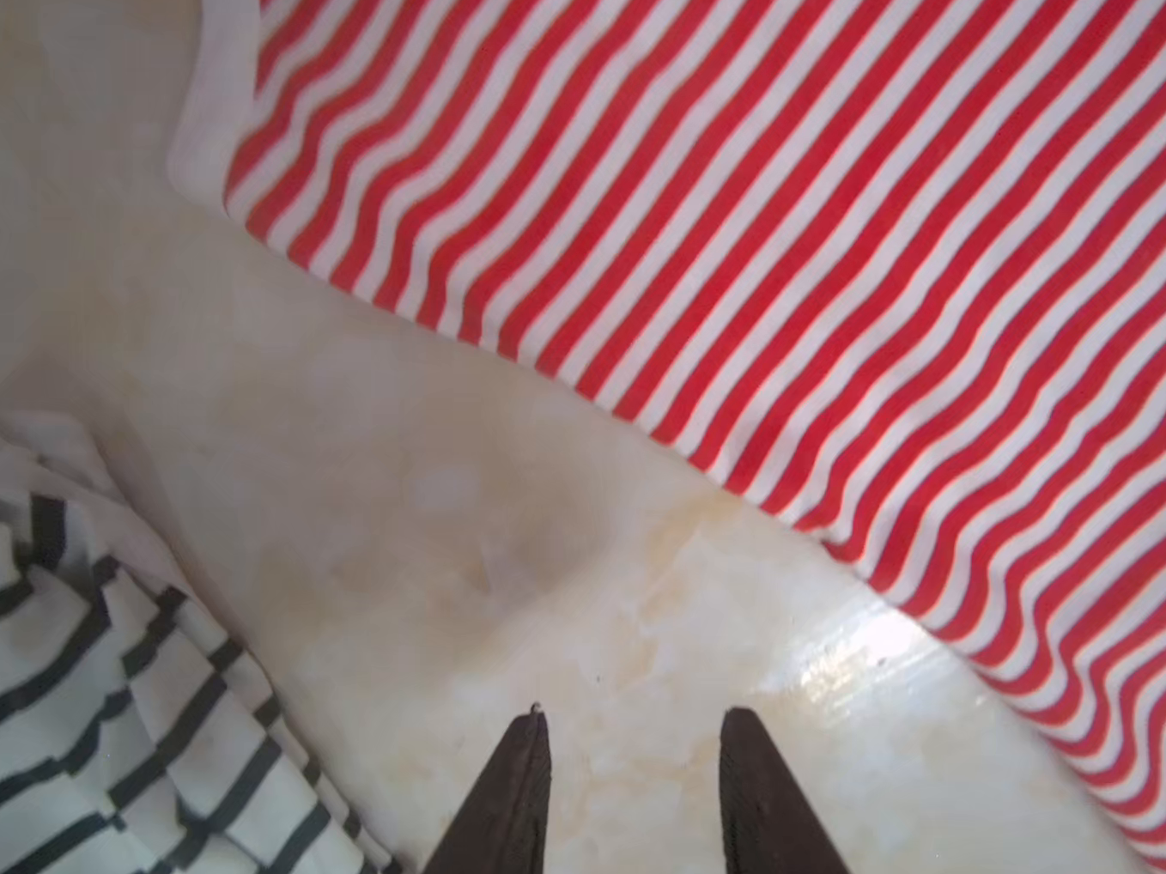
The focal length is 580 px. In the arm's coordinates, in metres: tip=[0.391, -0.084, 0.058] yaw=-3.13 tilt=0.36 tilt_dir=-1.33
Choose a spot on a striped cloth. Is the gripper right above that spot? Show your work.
Striped cloth: pixel (60, 786)
Where the gripper would land: (634, 626)
Error right in the image: about -0.129 m
Error up in the image: about -0.029 m
Image right, in the arm's axes = (cos(yaw), sin(yaw)) = (cos(-3.13), sin(-3.13)) = (-1.000, -0.012)
Image up, in the arm's axes = (-sin(yaw), cos(yaw)) = (0.012, -1.000)
Move = error right * image right + error up * image up = -0.129 * (-1.000, -0.012) + (-0.029) * (0.012, -1.000) = (0.129, 0.031) m
Target = tip + move = (0.391, -0.084) + (0.129, 0.031) = (0.520, -0.053) m
Length of the move = sqrt(0.129^2 + 0.031^2) = 0.133 m
Lined up (within 0.02 m)? 0.133 >= 0.02, so no
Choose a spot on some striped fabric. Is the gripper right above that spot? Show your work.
Striped fabric: pixel (970, 225)
Where the gripper would land: (634, 626)
Error right in the image: about 0.074 m
Error up in the image: about 0.088 m
Image right, in the arm's axes = (cos(yaw), sin(yaw)) = (cos(-3.13), sin(-3.13)) = (-1.000, -0.012)
Image up, in the arm's axes = (-sin(yaw), cos(yaw)) = (0.012, -1.000)
Move = error right * image right + error up * image up = 0.074 * (-1.000, -0.012) + 0.088 * (0.012, -1.000) = (-0.073, -0.089) m
Target = tip + move = (0.391, -0.084) + (-0.073, -0.089) = (0.318, -0.173) m
Length of the move = sqrt((-0.073)^2 + (-0.089)^2) = 0.115 m
Lined up (within 0.02 m)? 0.115 >= 0.02, so no
